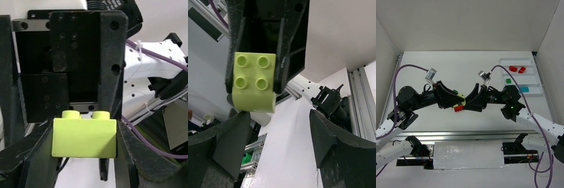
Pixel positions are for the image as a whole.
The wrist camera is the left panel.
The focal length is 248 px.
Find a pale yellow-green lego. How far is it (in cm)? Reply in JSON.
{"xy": [85, 137], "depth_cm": 12.4}
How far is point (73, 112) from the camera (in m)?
0.130
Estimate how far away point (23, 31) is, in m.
0.206
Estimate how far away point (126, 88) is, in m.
0.543
